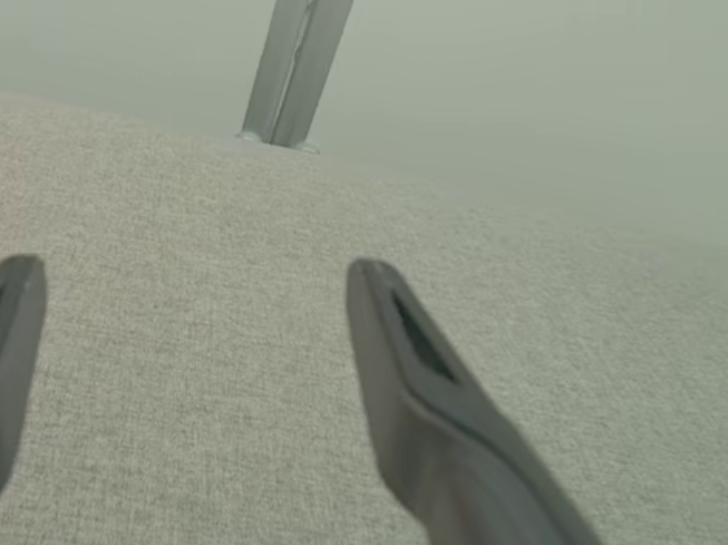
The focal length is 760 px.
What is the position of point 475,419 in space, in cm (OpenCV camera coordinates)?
(1.1, 1.5, 8.2)

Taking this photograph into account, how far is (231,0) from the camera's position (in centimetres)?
72.8

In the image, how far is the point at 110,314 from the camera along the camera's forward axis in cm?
28.2

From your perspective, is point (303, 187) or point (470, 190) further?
point (470, 190)

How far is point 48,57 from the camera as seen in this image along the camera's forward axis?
2.334 feet

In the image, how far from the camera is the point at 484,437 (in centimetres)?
8.0

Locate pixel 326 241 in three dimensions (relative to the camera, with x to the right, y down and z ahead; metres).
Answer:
(-0.019, -0.016, 0.383)

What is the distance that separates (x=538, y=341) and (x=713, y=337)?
11.7 centimetres

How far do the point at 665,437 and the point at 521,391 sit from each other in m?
0.060

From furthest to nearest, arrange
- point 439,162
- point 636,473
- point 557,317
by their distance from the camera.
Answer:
1. point 439,162
2. point 557,317
3. point 636,473

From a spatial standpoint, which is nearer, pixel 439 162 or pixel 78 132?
pixel 78 132

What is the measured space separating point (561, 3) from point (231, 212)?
0.558 meters

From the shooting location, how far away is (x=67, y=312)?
0.897ft

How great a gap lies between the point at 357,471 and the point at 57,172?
210 millimetres

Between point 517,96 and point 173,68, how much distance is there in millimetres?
365

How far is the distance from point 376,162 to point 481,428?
0.792 meters

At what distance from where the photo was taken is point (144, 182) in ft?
1.235

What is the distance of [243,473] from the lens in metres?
0.247

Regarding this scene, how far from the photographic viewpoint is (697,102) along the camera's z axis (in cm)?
91.7

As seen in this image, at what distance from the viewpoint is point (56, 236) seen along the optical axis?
1.015 feet

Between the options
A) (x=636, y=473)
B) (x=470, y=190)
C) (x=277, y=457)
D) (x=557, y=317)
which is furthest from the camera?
(x=470, y=190)

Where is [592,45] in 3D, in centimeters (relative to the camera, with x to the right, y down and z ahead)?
(22.9, -23.5, 84.7)

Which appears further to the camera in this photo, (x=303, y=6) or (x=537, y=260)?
(x=303, y=6)
